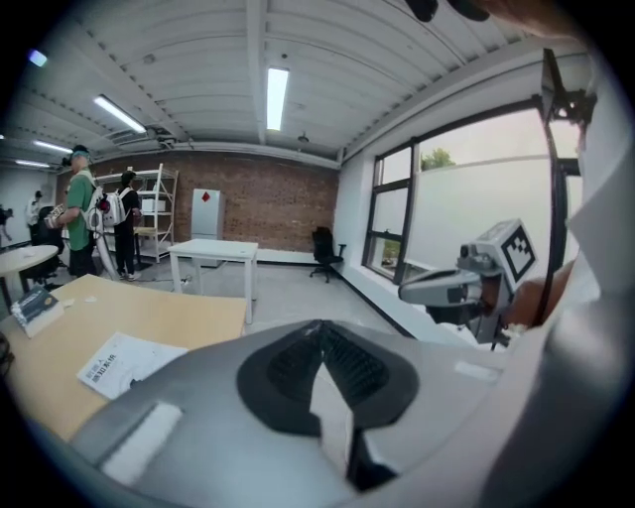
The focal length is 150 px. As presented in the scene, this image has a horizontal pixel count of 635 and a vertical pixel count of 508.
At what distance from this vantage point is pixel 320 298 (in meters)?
2.179

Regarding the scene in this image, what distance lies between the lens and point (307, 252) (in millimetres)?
3599

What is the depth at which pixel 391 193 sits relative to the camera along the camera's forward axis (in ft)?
7.324

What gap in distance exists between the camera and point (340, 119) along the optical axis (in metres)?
1.968

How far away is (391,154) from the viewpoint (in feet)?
7.127

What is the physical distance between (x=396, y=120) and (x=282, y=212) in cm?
271.6

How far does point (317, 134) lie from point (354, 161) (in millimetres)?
928

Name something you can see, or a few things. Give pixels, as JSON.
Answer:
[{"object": "white book", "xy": [130, 358]}]

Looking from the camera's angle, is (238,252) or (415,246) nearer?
(238,252)

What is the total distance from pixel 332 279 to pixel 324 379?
2175 millimetres

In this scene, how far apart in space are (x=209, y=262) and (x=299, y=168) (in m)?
2.768

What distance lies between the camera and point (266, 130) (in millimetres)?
2372

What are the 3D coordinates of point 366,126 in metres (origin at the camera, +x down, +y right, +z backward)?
(-2.001, 0.792, -2.035)

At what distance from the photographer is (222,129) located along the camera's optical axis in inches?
89.57

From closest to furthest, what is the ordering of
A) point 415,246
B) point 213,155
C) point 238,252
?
point 238,252
point 415,246
point 213,155

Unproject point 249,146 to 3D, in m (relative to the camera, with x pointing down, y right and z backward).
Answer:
(-1.989, -1.376, -2.486)

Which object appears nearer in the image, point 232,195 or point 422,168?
point 422,168

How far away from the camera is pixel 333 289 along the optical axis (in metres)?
2.562
